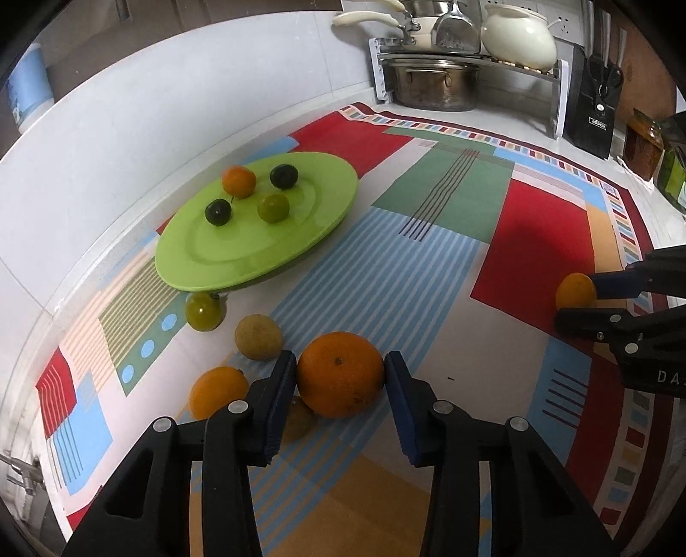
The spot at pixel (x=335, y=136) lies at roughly 14.0 inches from the camera.
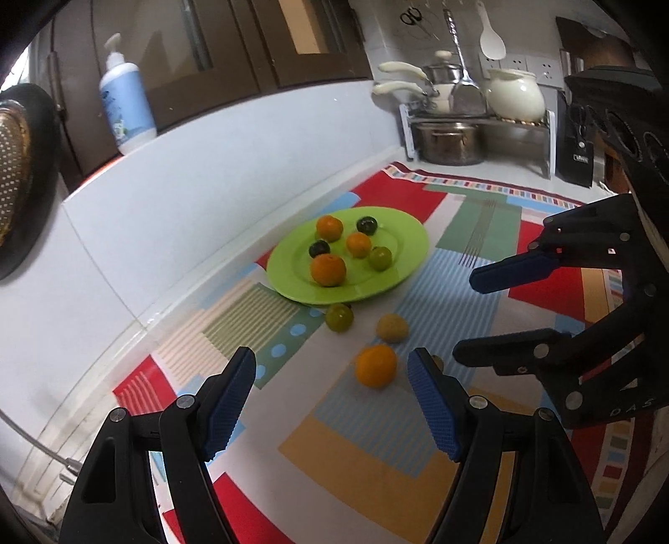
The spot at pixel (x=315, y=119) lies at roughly 15.7 inches from the camera.
